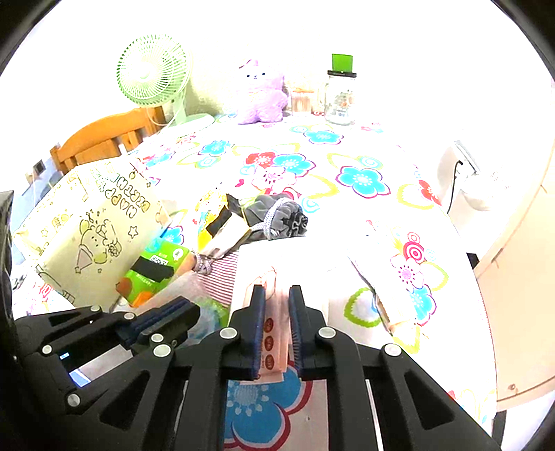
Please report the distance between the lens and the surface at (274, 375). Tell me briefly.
Close to 10.3 centimetres.
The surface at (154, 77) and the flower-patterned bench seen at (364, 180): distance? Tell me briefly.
The distance is about 49.6 centimetres.
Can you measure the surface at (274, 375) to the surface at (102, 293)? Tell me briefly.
roughly 16.9 centimetres
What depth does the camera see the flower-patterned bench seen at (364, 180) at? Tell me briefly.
Around 27.8 centimetres.
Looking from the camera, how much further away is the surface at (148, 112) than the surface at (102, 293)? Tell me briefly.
39.9 centimetres farther.
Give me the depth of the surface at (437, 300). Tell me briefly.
It's 14.9 centimetres away.
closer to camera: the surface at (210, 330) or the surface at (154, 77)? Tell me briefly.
The nearer one is the surface at (210, 330).
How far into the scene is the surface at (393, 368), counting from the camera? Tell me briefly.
Somewhere near 5.5 centimetres.
